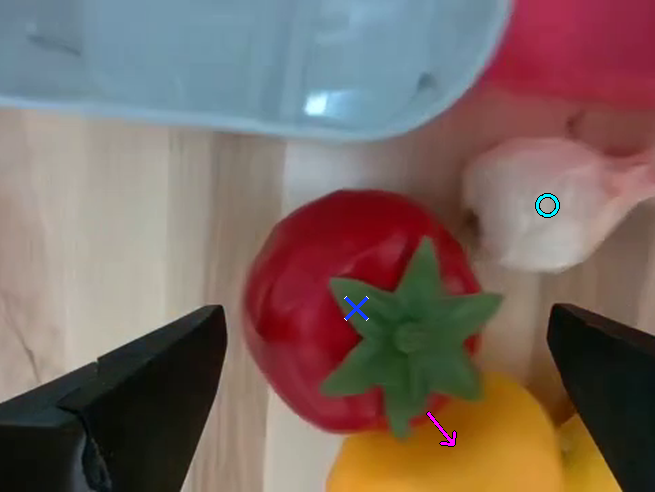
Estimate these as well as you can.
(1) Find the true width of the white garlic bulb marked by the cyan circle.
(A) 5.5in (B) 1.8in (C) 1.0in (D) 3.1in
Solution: (B) 1.8in
